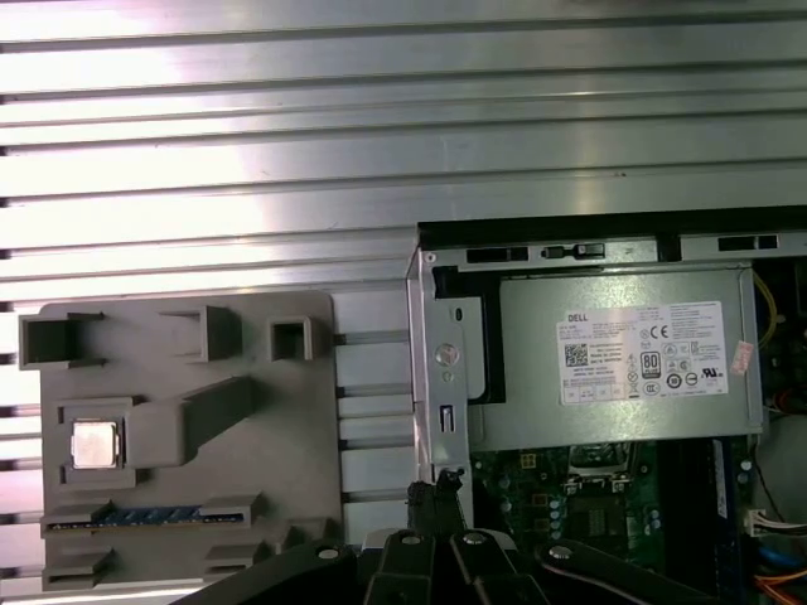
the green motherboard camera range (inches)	14.3
